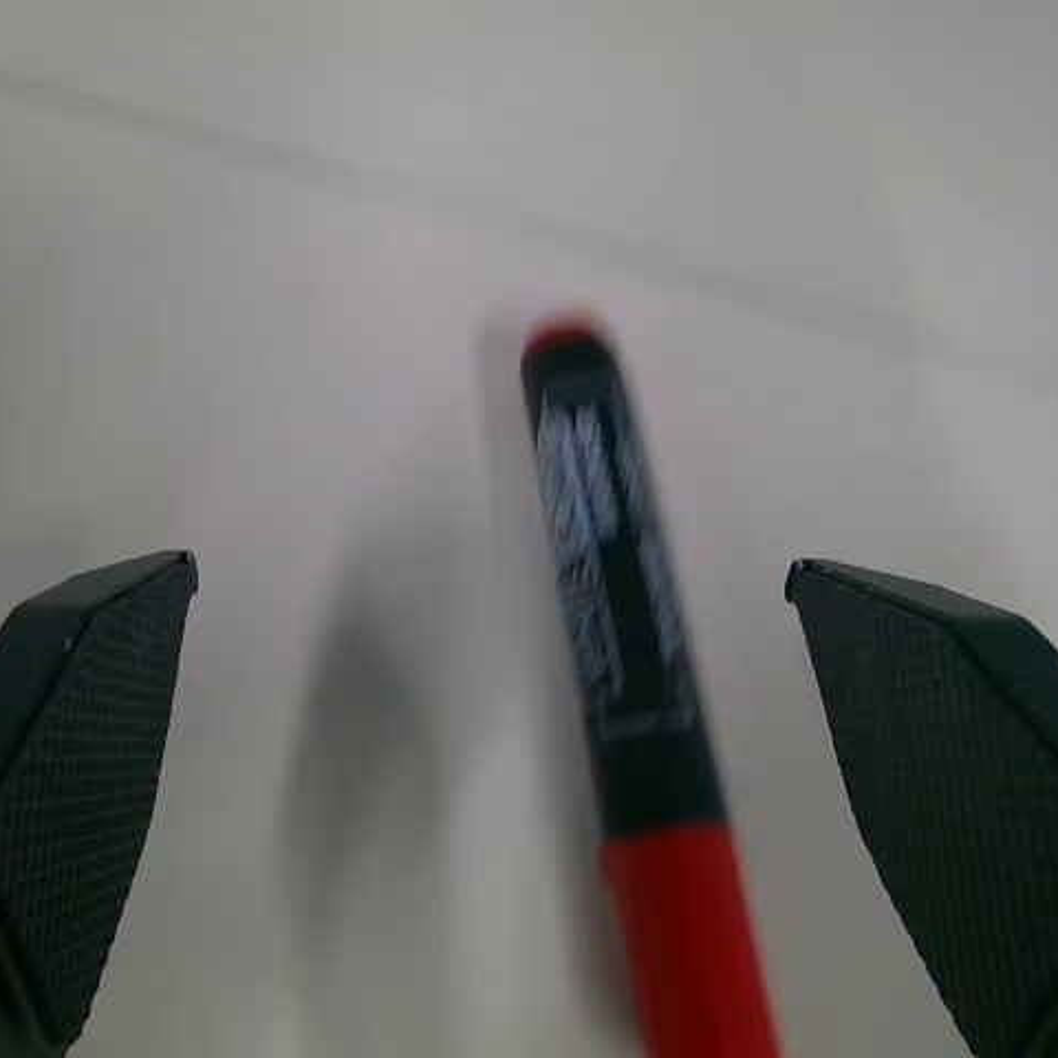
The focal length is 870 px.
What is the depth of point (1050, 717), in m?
0.064
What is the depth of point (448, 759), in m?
0.139
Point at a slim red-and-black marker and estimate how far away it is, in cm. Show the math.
Location: (666, 858)
Opposite edges: (585, 707), (695, 683)
Apparent size = √((695 − 585)² + (707 − 683)²) = 113 px
Real size ≈ 1.7 cm
Depth = focal length × real size / apparent size = 870 × 1.7 / 113 = 13.1 cm
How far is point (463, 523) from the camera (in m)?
0.163
